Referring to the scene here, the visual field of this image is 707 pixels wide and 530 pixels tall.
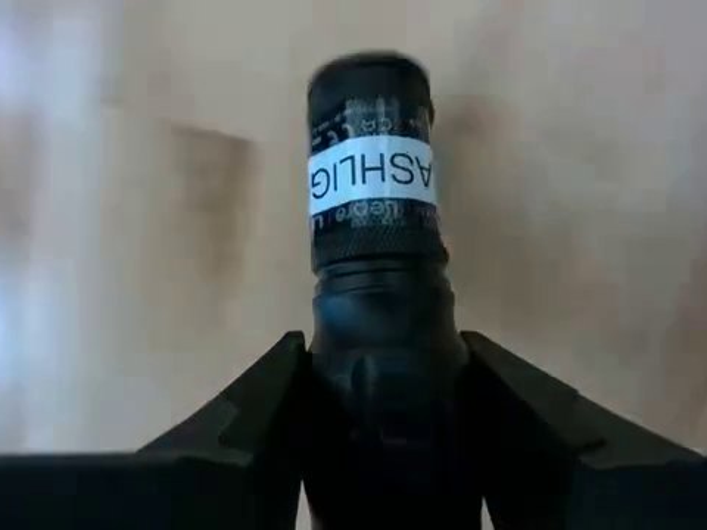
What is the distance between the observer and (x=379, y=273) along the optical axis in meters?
0.081

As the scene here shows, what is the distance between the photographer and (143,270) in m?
0.139

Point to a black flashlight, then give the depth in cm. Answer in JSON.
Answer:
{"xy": [373, 193], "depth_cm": 8.2}

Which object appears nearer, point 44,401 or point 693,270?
point 693,270

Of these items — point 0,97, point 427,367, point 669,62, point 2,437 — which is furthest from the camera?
point 2,437

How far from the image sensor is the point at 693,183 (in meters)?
0.116

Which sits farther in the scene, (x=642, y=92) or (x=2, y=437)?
(x=2, y=437)

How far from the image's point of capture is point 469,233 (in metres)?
0.125

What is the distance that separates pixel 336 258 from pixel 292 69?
64mm

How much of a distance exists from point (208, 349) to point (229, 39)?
0.285 feet

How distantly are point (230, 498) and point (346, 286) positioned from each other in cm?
4.1

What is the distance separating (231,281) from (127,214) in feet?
0.120

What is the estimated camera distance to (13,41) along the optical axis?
0.430 ft

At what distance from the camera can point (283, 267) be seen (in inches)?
5.26

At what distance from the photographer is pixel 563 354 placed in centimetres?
12.9

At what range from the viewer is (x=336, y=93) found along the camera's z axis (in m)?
0.087

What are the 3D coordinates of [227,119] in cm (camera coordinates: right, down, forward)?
(-3.4, -3.9, 12.8)

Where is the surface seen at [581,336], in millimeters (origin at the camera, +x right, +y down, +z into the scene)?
(60, 19, 127)
